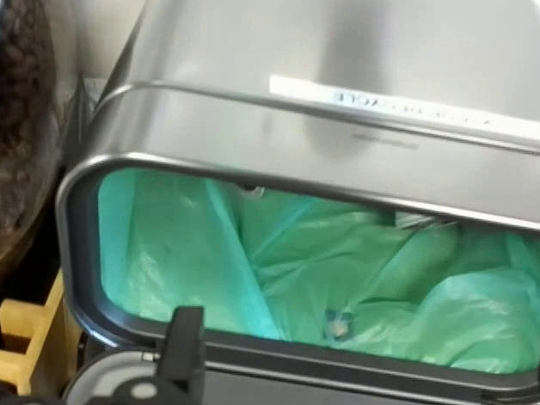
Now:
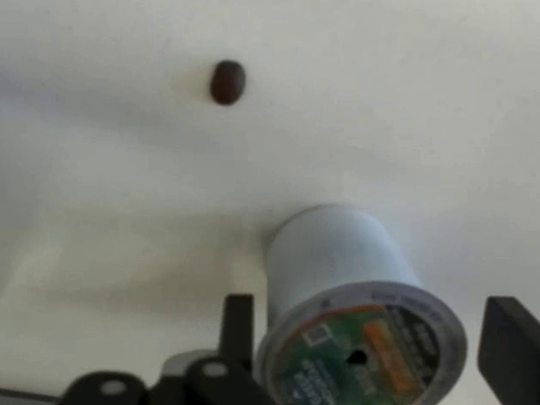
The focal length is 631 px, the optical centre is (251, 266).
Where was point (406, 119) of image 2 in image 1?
out of view
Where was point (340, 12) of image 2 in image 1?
out of view
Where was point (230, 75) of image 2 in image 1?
out of view
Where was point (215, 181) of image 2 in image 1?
out of view
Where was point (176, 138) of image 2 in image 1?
out of view
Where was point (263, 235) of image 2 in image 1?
out of view
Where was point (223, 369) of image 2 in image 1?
on the gripper
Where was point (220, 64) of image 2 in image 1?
out of view
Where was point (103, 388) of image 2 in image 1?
on the gripper
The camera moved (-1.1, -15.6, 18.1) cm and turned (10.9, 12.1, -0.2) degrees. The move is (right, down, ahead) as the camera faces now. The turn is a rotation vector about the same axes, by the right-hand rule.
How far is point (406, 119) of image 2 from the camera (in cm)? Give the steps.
Same point in image 1: out of view, so can't triangulate
Estimated depth ≈ 16.1 cm
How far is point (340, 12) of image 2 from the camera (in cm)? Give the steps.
Same point in image 1: out of view, so can't triangulate
Estimated depth ≈ 14.5 cm
